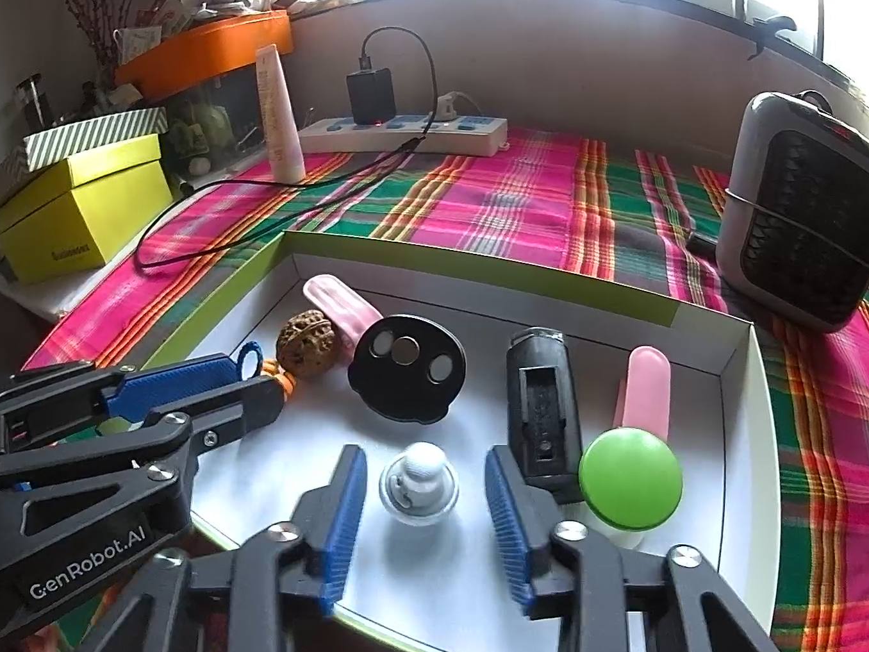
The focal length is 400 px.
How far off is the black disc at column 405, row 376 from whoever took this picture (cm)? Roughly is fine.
Somewhere near 15 cm.
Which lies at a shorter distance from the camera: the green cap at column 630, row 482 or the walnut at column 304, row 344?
Pretty sure it's the green cap.
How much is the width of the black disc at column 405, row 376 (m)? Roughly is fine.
About 0.05 m.
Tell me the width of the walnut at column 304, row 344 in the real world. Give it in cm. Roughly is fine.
About 3 cm, judging by the image.
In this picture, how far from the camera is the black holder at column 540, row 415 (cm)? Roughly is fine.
The depth is 13 cm.
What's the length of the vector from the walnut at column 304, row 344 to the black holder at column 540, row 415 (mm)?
Estimated: 97 mm.
